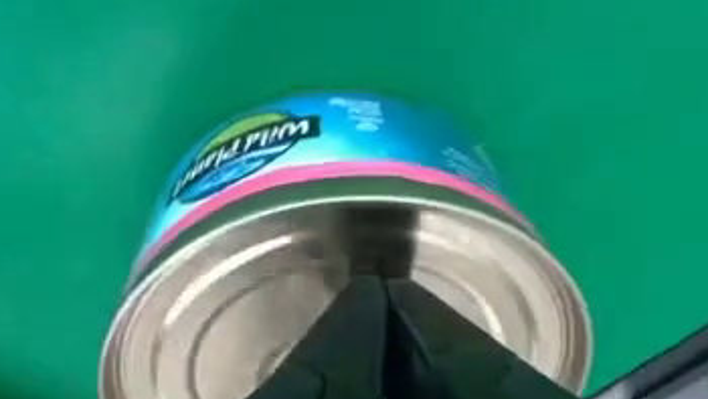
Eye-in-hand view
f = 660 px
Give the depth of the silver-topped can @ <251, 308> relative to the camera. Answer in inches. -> Roughly 4 inches
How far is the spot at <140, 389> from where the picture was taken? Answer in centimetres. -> Roughly 10 centimetres
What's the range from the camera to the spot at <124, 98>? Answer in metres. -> Roughly 0.11 metres
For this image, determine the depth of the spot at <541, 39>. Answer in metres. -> Roughly 0.11 metres
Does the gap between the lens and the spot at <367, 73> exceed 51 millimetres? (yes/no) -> Yes
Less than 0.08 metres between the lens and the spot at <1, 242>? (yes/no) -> No
